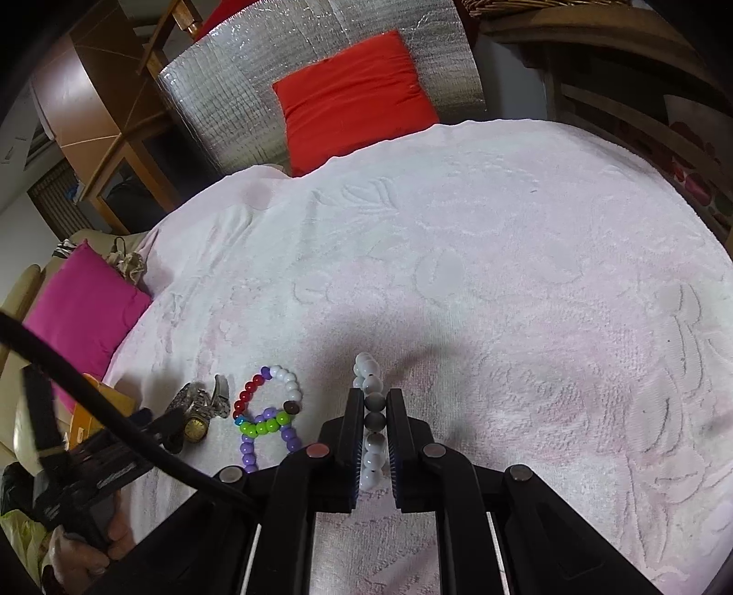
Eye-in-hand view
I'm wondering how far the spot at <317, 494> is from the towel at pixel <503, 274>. 0.191 m.
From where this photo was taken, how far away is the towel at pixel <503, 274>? 0.194 m.
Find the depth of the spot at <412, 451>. 0.080 m.
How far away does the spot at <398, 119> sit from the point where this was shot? 0.541 m.
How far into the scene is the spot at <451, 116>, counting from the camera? 0.685 m.
